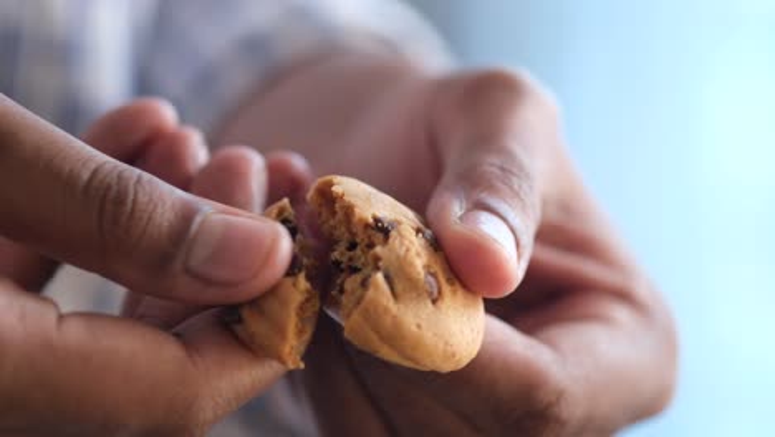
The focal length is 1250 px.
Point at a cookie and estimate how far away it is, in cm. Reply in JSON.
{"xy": [393, 280], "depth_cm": 19.7}
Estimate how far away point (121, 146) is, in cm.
27.0
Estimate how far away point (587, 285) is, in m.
0.271
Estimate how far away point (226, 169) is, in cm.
25.3
